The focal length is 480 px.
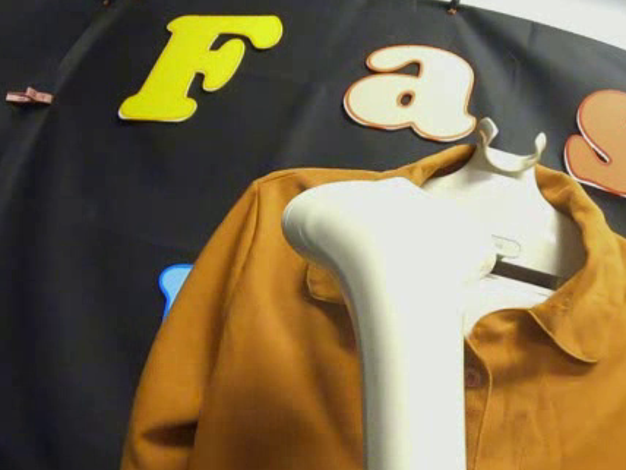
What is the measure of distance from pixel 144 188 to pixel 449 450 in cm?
78.2

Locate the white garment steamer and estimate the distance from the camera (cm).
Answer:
(410, 407), 11.3 cm

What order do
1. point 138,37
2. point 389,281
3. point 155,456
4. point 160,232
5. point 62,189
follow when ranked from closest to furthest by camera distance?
point 389,281 → point 155,456 → point 160,232 → point 62,189 → point 138,37

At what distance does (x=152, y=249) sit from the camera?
760 mm

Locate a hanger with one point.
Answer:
(506, 161)

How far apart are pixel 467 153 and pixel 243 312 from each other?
0.229 metres

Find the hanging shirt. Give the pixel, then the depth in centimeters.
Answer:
(293, 393), 30.2 centimeters

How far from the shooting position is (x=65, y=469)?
2.218ft

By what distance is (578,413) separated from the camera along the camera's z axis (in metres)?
0.269

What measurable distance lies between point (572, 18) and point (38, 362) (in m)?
1.335

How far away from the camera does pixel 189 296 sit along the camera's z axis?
1.124ft

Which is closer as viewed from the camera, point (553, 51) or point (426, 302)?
point (426, 302)

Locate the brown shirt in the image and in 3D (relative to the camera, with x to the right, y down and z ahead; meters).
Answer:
(585,407), at (0.185, 0.132, 0.269)

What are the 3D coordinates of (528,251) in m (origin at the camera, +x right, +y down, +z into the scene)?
(0.160, 0.010, 0.335)

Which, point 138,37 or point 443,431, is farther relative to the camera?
point 138,37

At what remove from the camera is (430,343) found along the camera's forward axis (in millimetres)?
123

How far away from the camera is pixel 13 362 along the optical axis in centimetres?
74.1

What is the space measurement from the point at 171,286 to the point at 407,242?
0.654 m

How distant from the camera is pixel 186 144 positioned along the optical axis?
0.818 m

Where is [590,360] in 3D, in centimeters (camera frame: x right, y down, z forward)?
(18.9, 9.4, 27.7)

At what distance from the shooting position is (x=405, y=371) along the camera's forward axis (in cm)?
11.9
